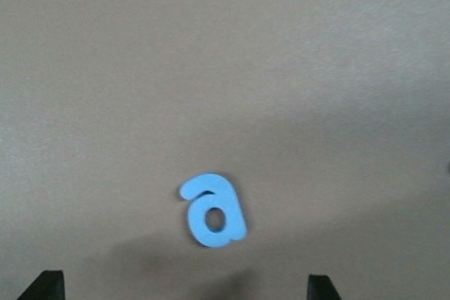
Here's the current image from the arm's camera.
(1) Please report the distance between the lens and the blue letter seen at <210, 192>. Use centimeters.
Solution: 18.8
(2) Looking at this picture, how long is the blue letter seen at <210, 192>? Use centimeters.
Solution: 3.3
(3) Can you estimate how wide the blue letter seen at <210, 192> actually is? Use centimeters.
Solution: 2.3
